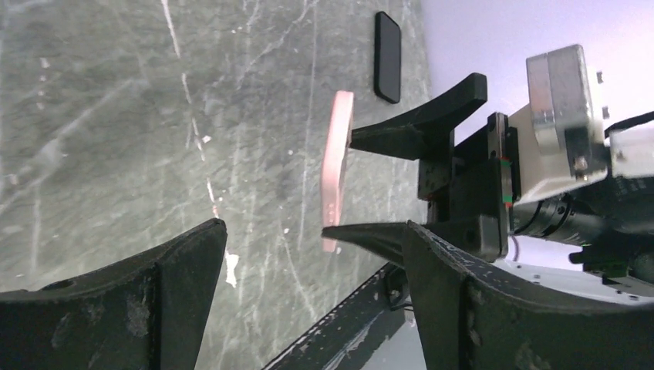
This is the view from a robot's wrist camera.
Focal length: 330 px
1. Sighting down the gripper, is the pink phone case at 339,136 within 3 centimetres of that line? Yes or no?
Yes
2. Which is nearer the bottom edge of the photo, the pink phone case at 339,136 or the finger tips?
The finger tips
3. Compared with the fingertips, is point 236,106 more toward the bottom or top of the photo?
Top
